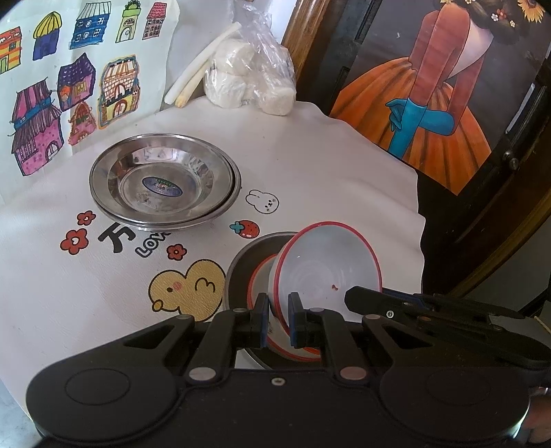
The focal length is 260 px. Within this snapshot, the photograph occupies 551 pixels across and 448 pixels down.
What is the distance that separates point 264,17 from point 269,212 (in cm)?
39.6

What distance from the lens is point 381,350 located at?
7.0 centimetres

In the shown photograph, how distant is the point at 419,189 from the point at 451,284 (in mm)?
423

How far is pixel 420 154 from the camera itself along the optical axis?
82.0 centimetres

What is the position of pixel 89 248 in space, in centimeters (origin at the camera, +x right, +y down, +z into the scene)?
(-17.9, 1.0, 19.7)

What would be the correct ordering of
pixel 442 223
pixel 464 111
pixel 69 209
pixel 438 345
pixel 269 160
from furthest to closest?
pixel 442 223 → pixel 464 111 → pixel 269 160 → pixel 69 209 → pixel 438 345

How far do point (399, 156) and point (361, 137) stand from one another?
356mm

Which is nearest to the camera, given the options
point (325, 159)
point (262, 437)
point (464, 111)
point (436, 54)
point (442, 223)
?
point (262, 437)

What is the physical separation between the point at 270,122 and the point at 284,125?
1.15 inches

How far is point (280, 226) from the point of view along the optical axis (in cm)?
29.8

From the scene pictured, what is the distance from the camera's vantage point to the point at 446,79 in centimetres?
60.3

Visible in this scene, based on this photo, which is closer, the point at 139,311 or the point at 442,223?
the point at 139,311

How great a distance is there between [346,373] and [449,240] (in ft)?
3.98

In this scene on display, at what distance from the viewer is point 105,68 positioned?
0.762 ft

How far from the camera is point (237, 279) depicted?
0.597ft

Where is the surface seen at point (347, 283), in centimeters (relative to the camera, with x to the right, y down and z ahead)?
(5.4, 3.5, 19.2)

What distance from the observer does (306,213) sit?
33.1 centimetres

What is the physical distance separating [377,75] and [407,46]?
0.16m

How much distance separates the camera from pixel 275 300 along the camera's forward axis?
0.471ft

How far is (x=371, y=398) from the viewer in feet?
0.16

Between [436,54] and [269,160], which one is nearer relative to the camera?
[269,160]

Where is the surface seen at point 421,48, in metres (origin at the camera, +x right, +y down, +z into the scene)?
(0.469, -0.618, 0.568)

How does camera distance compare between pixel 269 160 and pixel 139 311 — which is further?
pixel 269 160
